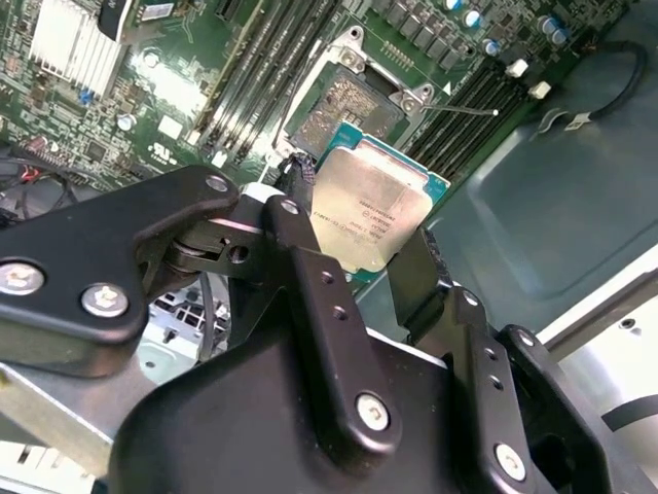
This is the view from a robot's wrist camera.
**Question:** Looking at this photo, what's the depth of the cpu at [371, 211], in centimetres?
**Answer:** Approximately 15.2 centimetres.

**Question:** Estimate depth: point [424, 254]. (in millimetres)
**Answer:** Approximately 146 millimetres.

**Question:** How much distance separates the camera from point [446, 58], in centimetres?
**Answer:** Approximately 23.9 centimetres.

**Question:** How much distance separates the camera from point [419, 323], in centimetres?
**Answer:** Approximately 13.2 centimetres.

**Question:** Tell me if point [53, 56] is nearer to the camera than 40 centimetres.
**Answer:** Yes.

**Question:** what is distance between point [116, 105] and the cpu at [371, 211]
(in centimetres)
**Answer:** Approximately 20.6 centimetres.

